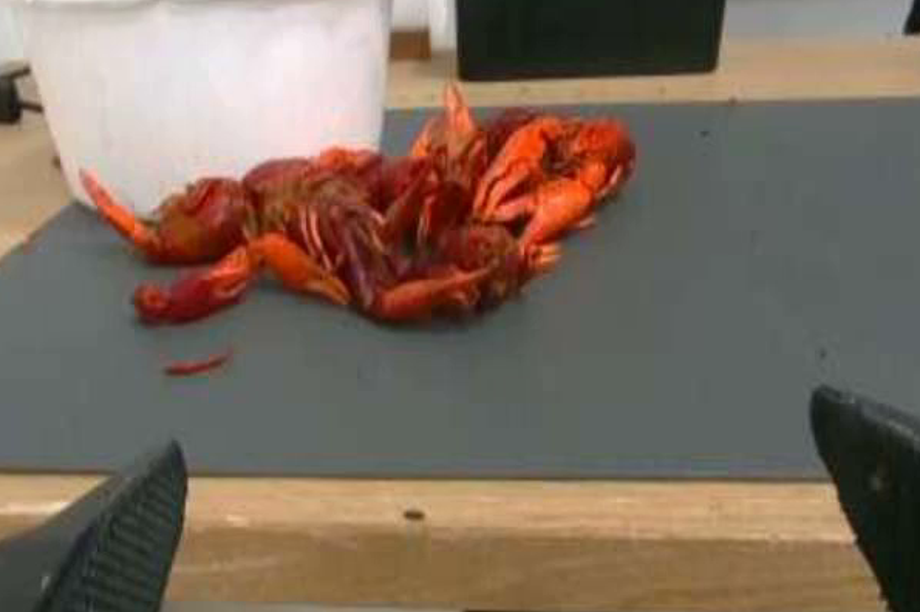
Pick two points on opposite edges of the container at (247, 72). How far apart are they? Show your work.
Real size ≈ 18.4 cm
Edge pixels: (39, 93), (387, 59)
Size in the image = √((387 − 39)² + (93 − 59)²) = 350 px
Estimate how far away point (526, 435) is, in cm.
23.8
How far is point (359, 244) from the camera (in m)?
0.311
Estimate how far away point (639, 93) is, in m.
0.610
